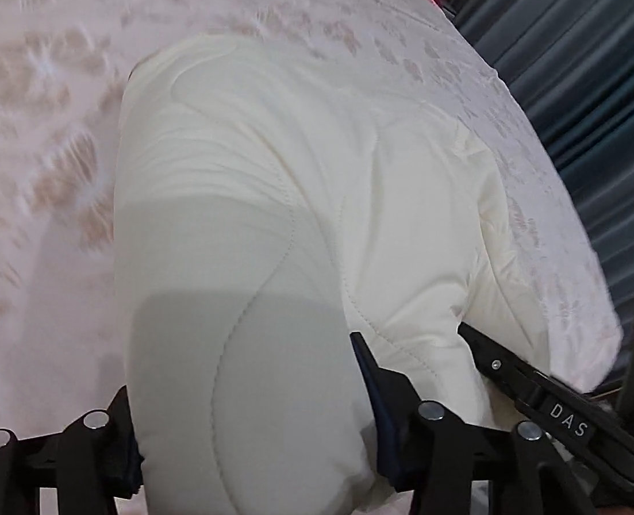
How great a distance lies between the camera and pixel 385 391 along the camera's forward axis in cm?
9.0

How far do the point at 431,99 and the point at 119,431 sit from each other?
62.3cm

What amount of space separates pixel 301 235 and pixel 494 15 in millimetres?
2132

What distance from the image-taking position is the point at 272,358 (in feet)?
0.276

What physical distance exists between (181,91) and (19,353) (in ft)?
0.524

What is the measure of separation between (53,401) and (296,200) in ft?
0.523

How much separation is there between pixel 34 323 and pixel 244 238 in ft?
0.474

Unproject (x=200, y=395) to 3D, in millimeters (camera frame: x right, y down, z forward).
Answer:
(-26, 32, 74)

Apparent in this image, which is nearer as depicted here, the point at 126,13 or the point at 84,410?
the point at 84,410

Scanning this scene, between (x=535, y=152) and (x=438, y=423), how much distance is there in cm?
101.5

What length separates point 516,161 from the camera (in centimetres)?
66.6

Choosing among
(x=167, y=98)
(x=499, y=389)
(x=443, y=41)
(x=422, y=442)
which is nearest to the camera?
(x=422, y=442)

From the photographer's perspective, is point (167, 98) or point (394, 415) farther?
point (167, 98)

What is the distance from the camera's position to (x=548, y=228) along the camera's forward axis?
23.74 inches

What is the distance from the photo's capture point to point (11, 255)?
0.495ft

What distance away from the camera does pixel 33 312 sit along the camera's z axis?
14.7 cm

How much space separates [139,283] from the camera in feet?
0.298

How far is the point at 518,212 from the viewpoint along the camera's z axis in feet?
1.752

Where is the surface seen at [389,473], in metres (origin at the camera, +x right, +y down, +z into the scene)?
(0.019, 0.049, 0.070)

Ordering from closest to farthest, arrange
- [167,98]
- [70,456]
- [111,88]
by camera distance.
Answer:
[70,456]
[167,98]
[111,88]

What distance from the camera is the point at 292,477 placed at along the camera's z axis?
69 mm

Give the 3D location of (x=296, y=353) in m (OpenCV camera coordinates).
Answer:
(-0.005, 0.025, 0.088)

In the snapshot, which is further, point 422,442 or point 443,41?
point 443,41
